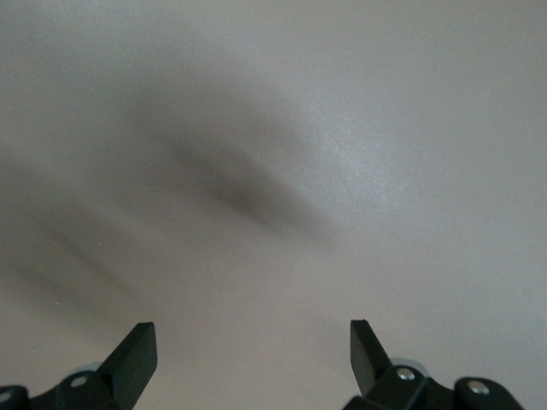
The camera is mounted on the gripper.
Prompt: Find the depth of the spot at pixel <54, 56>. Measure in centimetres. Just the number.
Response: 25.9

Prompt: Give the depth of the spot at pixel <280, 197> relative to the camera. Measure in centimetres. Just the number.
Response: 28.3

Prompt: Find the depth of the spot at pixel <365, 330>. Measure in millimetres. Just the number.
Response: 135

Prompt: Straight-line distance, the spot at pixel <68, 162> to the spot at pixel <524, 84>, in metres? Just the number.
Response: 0.378

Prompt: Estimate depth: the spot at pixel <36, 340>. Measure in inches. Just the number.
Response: 12.4

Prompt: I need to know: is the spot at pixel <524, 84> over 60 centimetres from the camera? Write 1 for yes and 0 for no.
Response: 0

